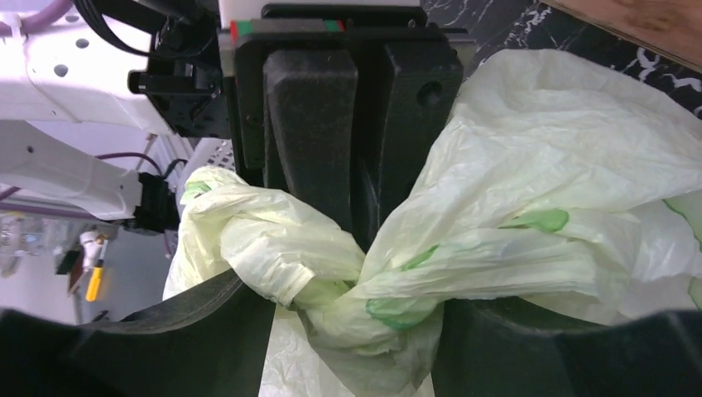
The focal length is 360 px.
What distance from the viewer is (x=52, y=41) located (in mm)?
198

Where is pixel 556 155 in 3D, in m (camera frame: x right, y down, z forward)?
(0.058, -0.013, 0.100)

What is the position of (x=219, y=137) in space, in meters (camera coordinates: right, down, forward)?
(-0.086, -0.042, 0.233)

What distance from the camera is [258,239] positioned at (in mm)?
102

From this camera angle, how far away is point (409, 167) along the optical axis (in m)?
0.11

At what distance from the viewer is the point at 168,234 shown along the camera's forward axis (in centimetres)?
66.8

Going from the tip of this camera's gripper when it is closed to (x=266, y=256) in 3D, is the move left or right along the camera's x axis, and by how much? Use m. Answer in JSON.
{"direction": "left", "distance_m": 0.021}

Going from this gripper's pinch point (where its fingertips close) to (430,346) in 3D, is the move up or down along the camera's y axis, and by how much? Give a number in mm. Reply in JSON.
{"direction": "down", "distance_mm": 24}

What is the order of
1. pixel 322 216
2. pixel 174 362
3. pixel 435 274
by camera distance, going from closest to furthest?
pixel 174 362 → pixel 435 274 → pixel 322 216

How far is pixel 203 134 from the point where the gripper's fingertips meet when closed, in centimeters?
13.9

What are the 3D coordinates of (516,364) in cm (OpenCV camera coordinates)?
(2.8, 2.8, 6.0)

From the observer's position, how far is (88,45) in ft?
0.65

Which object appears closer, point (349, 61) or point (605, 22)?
point (349, 61)

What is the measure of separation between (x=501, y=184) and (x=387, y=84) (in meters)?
0.04

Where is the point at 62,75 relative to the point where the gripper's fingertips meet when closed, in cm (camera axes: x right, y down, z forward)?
(-16.0, -9.0, 4.9)

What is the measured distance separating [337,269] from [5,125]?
1.231ft

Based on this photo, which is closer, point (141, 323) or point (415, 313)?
point (141, 323)

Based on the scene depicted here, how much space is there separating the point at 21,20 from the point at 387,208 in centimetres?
23.2

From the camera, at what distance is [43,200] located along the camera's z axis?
733 mm

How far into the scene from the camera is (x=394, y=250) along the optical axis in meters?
0.09

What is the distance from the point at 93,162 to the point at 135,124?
0.24 meters

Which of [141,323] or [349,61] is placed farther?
[349,61]

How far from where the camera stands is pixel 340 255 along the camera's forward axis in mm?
104

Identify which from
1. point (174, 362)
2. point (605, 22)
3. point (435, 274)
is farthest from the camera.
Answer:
point (605, 22)

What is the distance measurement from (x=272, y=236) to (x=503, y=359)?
0.213 feet

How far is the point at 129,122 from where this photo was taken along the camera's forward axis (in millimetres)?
223

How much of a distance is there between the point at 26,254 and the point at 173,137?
55.7cm
